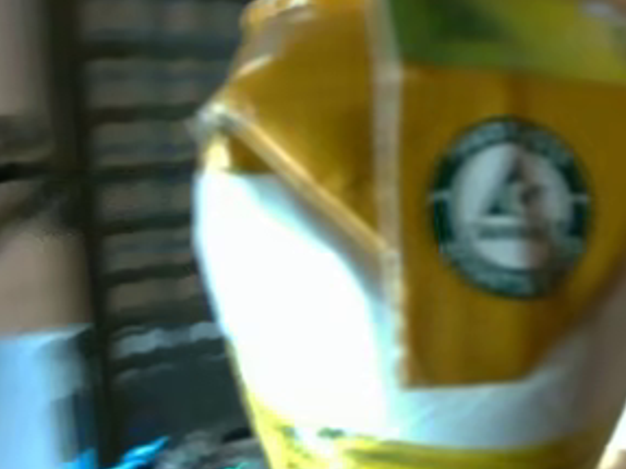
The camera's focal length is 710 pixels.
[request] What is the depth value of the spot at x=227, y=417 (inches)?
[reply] About 18.6 in.
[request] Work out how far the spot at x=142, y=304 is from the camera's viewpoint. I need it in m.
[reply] Close to 0.438 m.
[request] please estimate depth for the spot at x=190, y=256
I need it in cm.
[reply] Roughly 43.8 cm from the viewpoint.
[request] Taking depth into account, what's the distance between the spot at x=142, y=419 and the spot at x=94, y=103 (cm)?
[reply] Around 19.1 cm.
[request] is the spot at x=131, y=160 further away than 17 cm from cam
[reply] Yep
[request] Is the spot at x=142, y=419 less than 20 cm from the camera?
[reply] Nope
